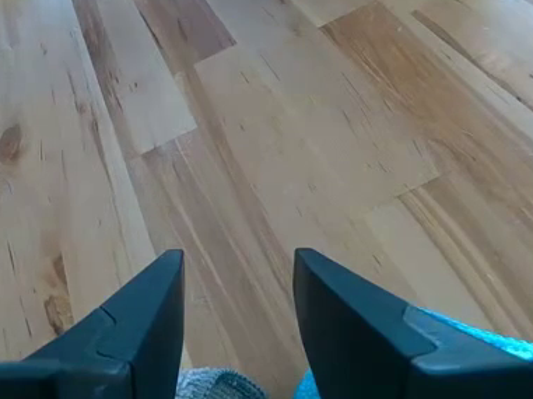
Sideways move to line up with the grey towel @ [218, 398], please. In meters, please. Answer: For the grey towel @ [218, 398]: 0.005 m to the left.
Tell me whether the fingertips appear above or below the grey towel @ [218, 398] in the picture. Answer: The fingertips appear above the grey towel @ [218, 398] in the picture.
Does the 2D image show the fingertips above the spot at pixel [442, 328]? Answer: Yes.
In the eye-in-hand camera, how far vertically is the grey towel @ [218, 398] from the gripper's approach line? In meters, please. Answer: Around 0.060 m down, I think.
